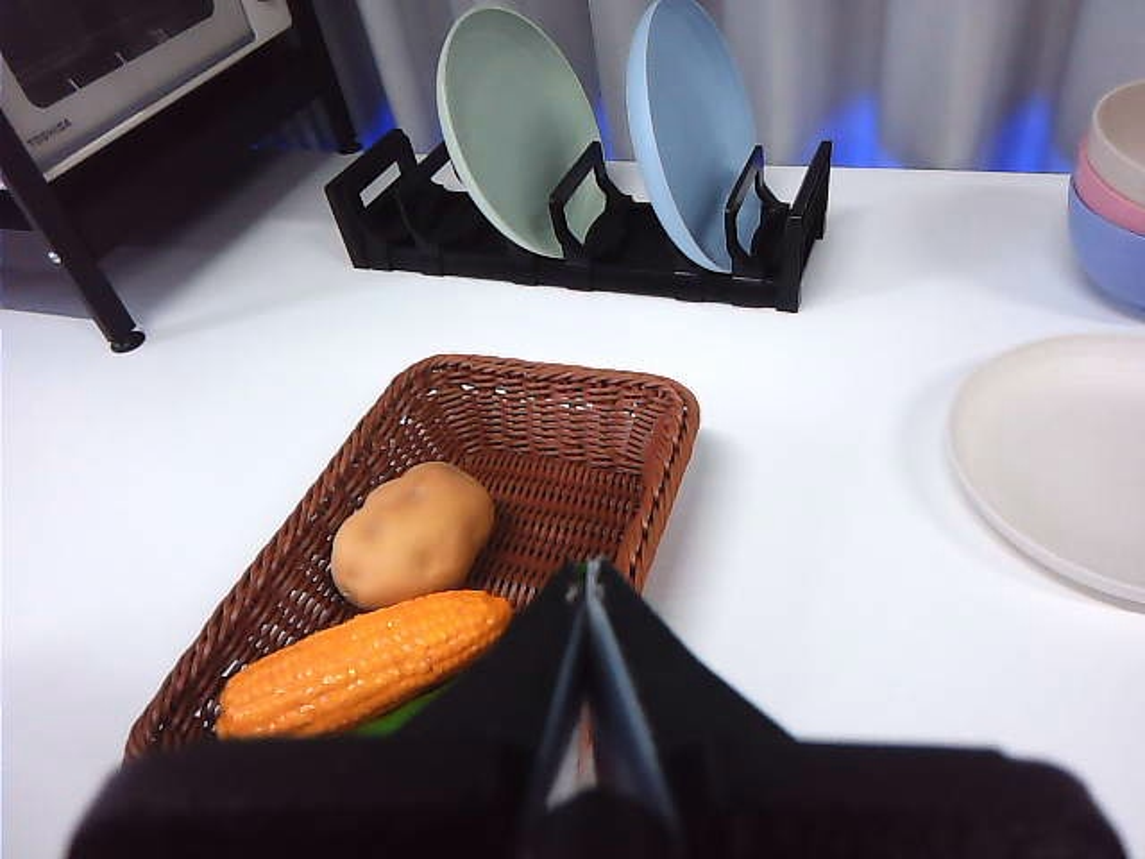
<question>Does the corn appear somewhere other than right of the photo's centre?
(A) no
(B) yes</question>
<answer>B</answer>
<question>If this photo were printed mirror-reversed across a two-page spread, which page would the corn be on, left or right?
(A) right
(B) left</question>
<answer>A</answer>
